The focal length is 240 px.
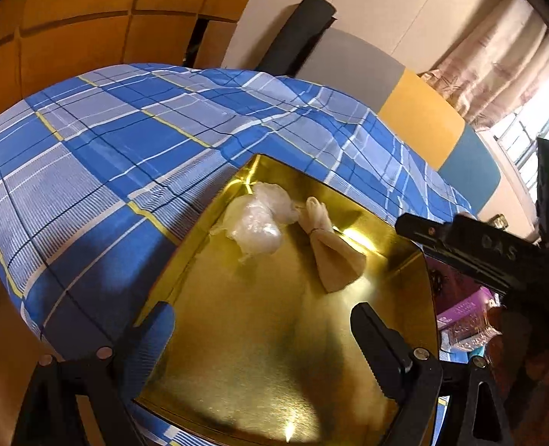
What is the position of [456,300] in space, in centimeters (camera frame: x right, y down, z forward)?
(23.3, 9.2, 21.9)

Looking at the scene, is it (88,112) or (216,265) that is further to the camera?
(88,112)

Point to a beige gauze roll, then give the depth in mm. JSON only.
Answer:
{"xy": [331, 248], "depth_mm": 241}

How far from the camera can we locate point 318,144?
0.480 meters

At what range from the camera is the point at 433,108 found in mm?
760

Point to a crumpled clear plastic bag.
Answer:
[256, 221]

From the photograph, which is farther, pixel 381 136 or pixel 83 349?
pixel 381 136

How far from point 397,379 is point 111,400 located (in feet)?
0.310

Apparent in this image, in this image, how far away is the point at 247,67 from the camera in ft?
3.762

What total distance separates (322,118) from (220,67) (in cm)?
101.4

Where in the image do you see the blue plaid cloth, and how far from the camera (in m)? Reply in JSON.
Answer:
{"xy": [112, 162], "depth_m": 0.234}

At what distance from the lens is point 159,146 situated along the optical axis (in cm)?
28.7

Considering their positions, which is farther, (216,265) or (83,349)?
(216,265)

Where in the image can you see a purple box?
[462, 307]

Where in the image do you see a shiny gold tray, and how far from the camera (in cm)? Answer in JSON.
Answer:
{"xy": [264, 352], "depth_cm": 17.5}

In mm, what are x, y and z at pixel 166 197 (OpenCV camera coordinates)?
(-118, -30, 238)

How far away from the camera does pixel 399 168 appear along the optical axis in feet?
2.011

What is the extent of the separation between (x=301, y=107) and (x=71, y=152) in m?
0.554

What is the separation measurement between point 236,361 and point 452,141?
1156 mm

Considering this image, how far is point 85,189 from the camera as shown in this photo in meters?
0.195

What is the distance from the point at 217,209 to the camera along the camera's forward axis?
22.1cm

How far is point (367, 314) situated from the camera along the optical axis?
3.69 inches
